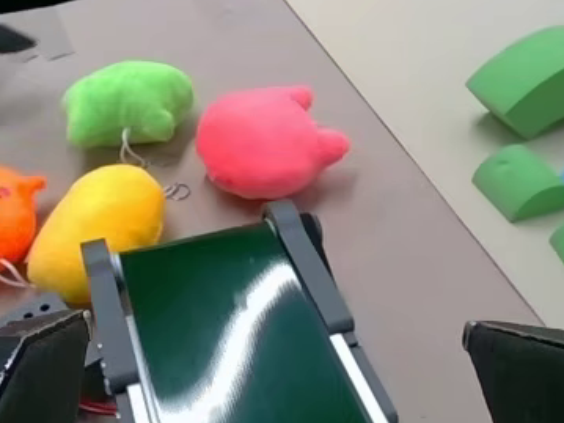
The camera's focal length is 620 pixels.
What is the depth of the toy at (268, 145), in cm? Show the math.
True size ≈ 8.4 cm
Edges: (229, 94), (301, 189)
Apparent size = √((301 - 229)² + (189 - 94)²) = 119 px
Depth = focal length · true size / apparent size = 620 · 8.4 / 119 = 43.8 cm
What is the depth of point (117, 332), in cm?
29.2
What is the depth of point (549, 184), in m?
0.412
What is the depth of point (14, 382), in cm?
7.0
